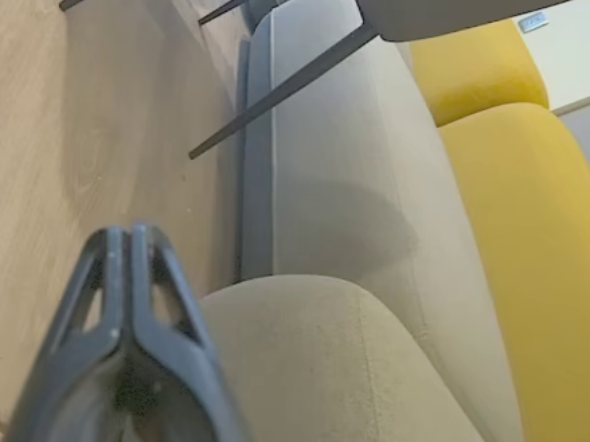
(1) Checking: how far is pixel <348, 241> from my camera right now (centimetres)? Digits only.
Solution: 111.4
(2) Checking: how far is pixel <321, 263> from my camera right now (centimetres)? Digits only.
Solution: 109.9
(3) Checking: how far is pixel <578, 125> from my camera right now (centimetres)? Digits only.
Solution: 232.2
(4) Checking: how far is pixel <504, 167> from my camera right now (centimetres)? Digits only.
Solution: 191.3
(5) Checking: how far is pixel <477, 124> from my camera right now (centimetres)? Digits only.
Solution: 205.0
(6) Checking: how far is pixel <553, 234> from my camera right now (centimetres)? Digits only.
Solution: 174.4
